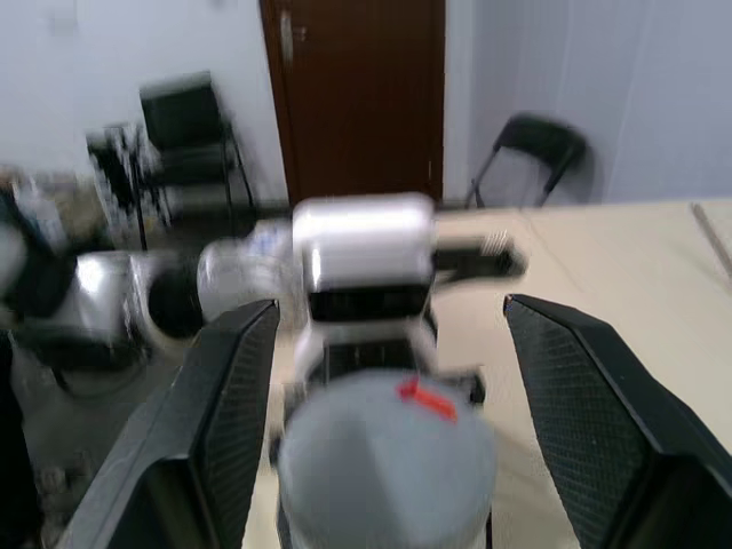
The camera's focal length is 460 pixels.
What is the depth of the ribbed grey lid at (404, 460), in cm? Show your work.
True size ≈ 4.7 cm
Opposite edges: (279, 460), (494, 460)
Size in the image = 494 - 279 = 215 px
Depth = focal length × true size / size in the image = 460 × 4.7 / 215 = 10.1 cm
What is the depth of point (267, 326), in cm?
9.2
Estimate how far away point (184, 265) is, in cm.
27.8
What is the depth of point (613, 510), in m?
0.063
